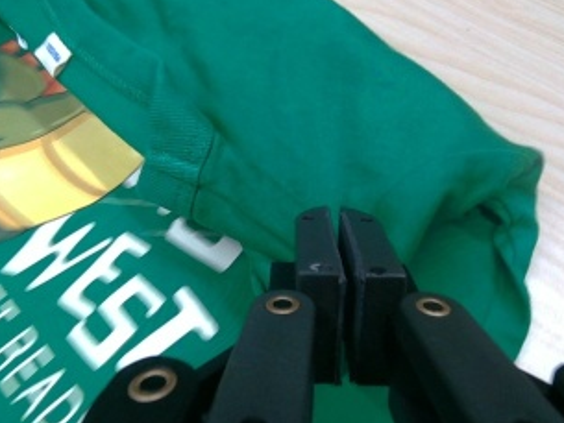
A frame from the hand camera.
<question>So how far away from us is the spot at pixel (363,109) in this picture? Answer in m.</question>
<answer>It's roughly 0.169 metres from the lens.</answer>
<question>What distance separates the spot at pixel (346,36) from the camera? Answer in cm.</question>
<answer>Somewhere near 18.8 centimetres.</answer>
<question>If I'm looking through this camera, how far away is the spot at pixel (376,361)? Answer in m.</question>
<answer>About 0.074 metres from the camera.</answer>
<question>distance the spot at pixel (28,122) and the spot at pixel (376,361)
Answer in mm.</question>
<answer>The distance is about 177 millimetres.</answer>
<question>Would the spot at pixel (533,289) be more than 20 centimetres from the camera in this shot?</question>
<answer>No.</answer>
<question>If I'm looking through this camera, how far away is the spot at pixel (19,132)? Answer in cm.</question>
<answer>Somewhere near 17.5 centimetres.</answer>
